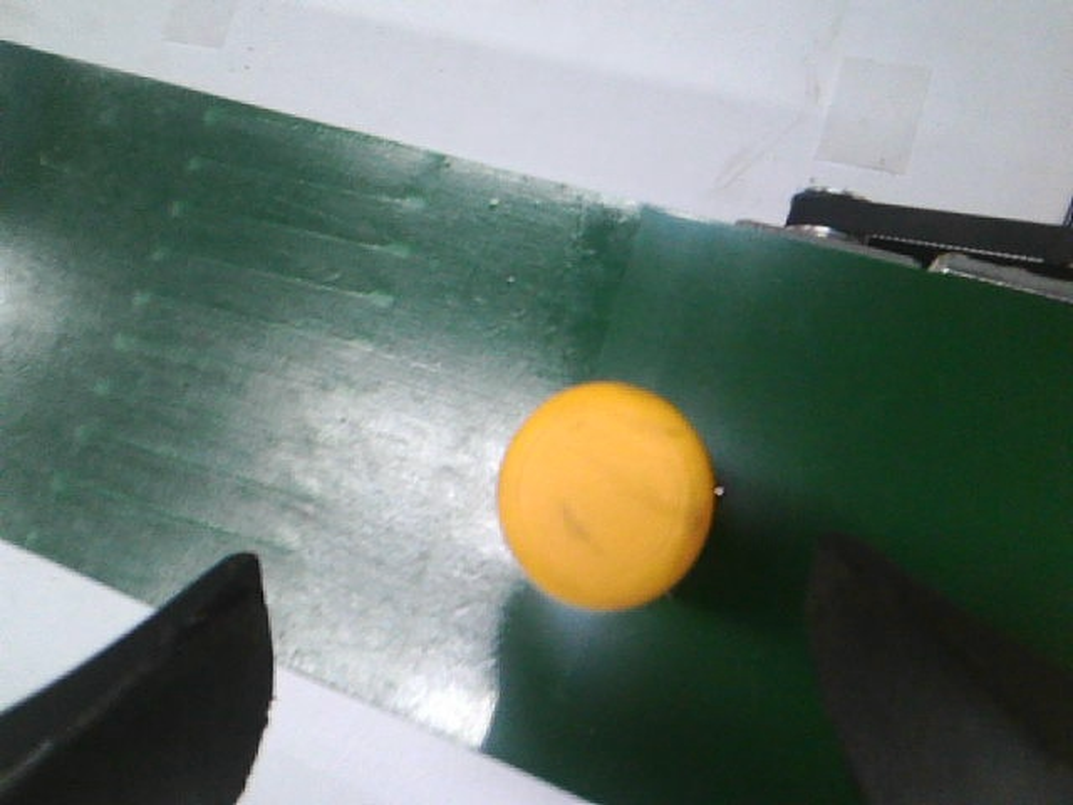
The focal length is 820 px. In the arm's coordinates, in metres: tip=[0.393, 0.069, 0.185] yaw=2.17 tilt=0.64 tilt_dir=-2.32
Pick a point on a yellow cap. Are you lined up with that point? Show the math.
Yellow cap: pixel (606, 495)
Where the gripper would land if lowered vertically: (582, 609)
Offset right in the picture ≈ 0.006 m
Offset up in the picture ≈ 0.019 m
Picture right, in the arm's axes = (cos(yaw), sin(yaw)) = (cos(2.17), sin(2.17)) = (-0.564, 0.826)
Picture up, in the arm's axes = (-sin(yaw), cos(yaw)) = (-0.826, -0.564)
Move = offset right × picture right + offset up × picture up = 0.006 × (-0.564, 0.826) + 0.019 × (-0.826, -0.564) = (-0.019, -0.006) m
Goal = tip + move = (0.393, 0.069) + (-0.019, -0.006) = (0.374, 0.063) m
Length of the move = √((-0.019)² + (-0.006)²) = 0.01992 m
Lined up (within 0.02 m)? 0.01992 < 0.02, so yes
